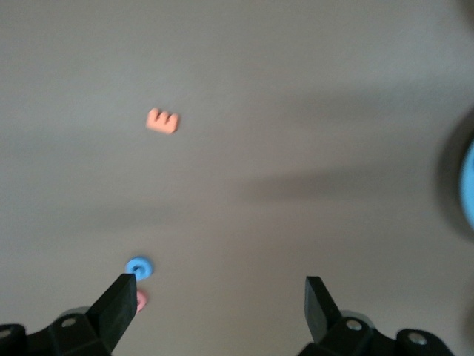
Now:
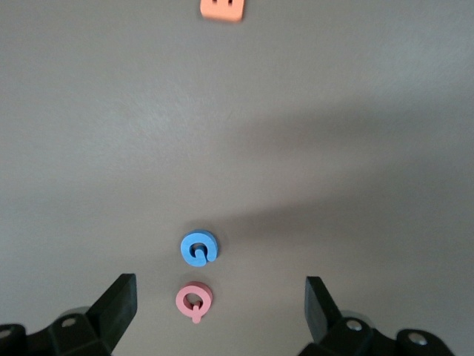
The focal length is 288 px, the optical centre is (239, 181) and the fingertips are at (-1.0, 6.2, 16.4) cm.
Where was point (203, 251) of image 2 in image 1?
[141, 270]
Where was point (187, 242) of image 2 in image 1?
[131, 264]
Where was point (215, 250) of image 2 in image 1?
[151, 270]
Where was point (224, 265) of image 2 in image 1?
[157, 279]
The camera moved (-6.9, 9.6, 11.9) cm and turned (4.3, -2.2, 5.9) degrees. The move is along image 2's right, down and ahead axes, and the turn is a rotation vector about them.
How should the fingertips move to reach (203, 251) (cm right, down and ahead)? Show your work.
Match in image 1: (141, 270)
Lens distortion: small
Corrected for the turn = (141, 270) rotated by (-4.3, 2.2, -5.9) degrees = (162, 302)
Parallax in y = 302 − 251 = 51 px
Pixels from centre = 302 − 181 = 121 px
Depth = (focal length × move down − pixels from centre × move ahead) ÷ parallax = (288 × 9.6 − 121 × 11.9) ÷ 51 = (2764.8 − 1439.9) ÷ 51 = 1324.9 ÷ 51 = 26.0 cm
Right of the camera = (x − centre x) × depth ÷ focal length = (203 − 239) × 26.0 ÷ 288 = -3.2 cm
Down from the camera = (y − centre y) × depth ÷ focal length = (251 − 181) × 26.0 ÷ 288 = 6.3 cm
From the fingertips = (right, down, depth) − fingertips = (-3.2, 6.3, 26.0) − (-1.0, 6.2, 16.4) = (-2.2, 0.1, 9.6) cm
Between the fingers? no
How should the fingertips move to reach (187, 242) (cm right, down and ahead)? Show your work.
Match in image 1: (131, 264)
Lens distortion: small
Corrected for the turn = (131, 264) rotated by (-4.3, 2.2, -5.9) degrees = (151, 297)
Parallax in y = 297 − 242 = 55 px
Pixels from centre = 297 − 181 = 116 px
Depth = (focal length × move down − pixels from centre × move ahead) ÷ parallax = (288 × 9.6 − 116 × 11.9) ÷ 55 = (2764.8 − 1380.4) ÷ 55 = 1384.4 ÷ 55 = 25.2 cm
Right of the camera = (x − centre x) × depth ÷ focal length = (187 − 239) × 25.2 ÷ 288 = -4.5 cm
Down from the camera = (y − centre y) × depth ÷ focal length = (242 − 181) × 25.2 ÷ 288 = 5.3 cm
From the fingertips = (right, down, depth) − fingertips = (-4.5, 5.3, 25.2) − (-1.0, 6.2, 16.4) = (-3.5, -0.9, 8.8) cm
Between the fingers? no
